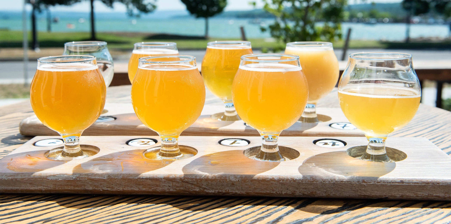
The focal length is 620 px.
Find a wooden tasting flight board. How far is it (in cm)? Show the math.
Pixel: (200, 128)
Edges: (21, 122), (362, 133)
Apparent size = sqrt((362 - 21)^2 + (133 - 122)^2) = 341 px
Actual size: about 39.3 cm
Distance from the camera = focal length * actual size / apparent size = 620 * 39.3 / 341 = 71.5 cm
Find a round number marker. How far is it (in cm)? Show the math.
Pixel: (234, 142)
Edges: (219, 142), (249, 142)
Apparent size = 249 - 219 = 30 px
Actual size: about 3.0 cm
Distance from the camera = focal length * actual size / apparent size = 620 * 3.0 / 30 = 62.0 cm
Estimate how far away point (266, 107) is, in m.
0.559
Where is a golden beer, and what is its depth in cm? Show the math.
Pixel: (67, 99)
Edges: (67, 56), (69, 160)
Apparent size = sqrt((69 - 67)^2 + (160 - 56)^2) = 104 px
Actual size: about 9.7 cm
Distance from the camera = focal length * actual size / apparent size = 620 * 9.7 / 104 = 57.8 cm
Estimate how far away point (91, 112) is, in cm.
58.8
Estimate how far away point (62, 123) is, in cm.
58.4
